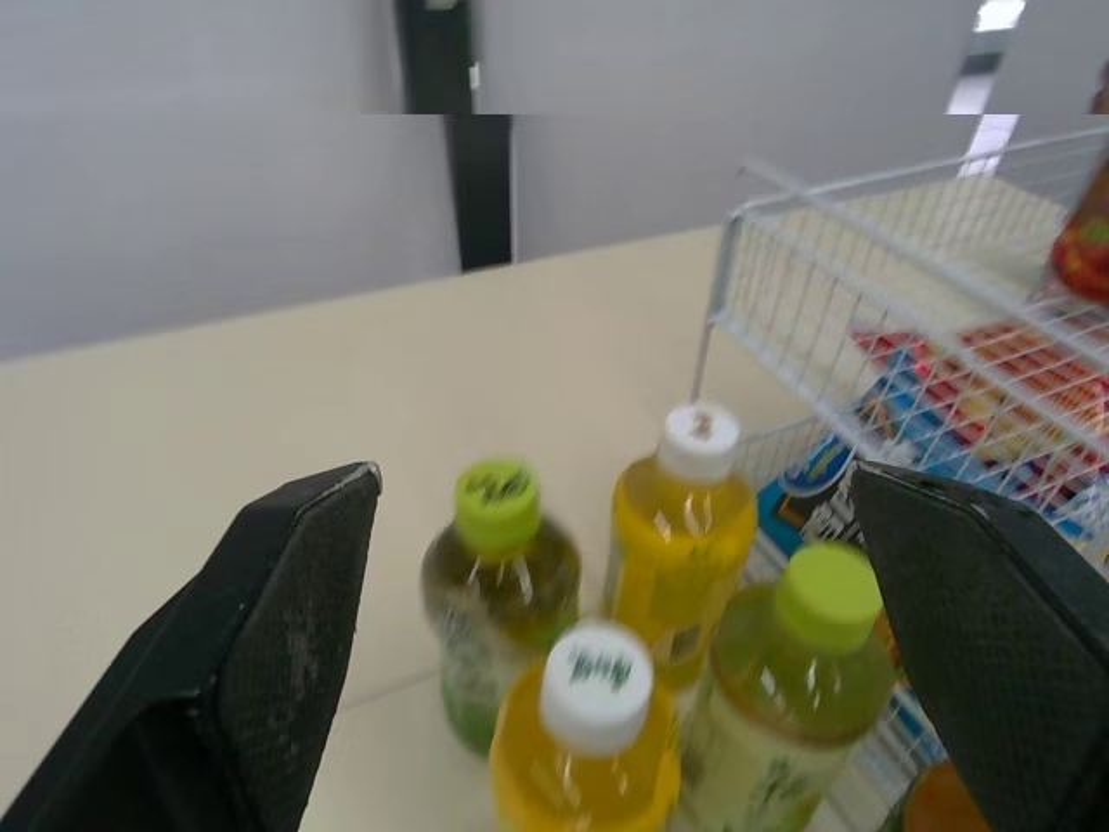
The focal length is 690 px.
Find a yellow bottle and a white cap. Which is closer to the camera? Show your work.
Yellow bottle: pixel (683, 510), depth ≈ 26.5 cm
White cap: pixel (598, 675), depth ≈ 19.1 cm
Comparison: 19.1 < 26.5
Answer: white cap
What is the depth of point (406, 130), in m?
0.701
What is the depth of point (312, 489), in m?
0.083
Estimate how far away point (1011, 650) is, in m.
0.068
